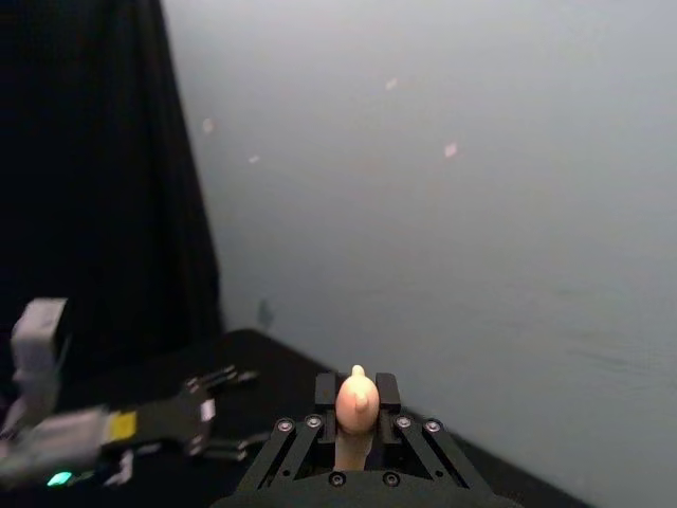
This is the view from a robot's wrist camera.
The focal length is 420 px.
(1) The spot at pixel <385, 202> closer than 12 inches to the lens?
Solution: No.
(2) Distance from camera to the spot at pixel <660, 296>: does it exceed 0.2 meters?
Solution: Yes.
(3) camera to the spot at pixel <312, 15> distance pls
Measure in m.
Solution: Close to 0.574 meters.
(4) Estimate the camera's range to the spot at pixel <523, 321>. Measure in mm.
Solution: 435 millimeters.
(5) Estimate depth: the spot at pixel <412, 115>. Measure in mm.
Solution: Looks like 485 millimeters.
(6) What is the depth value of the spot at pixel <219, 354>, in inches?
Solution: 32.3 inches.
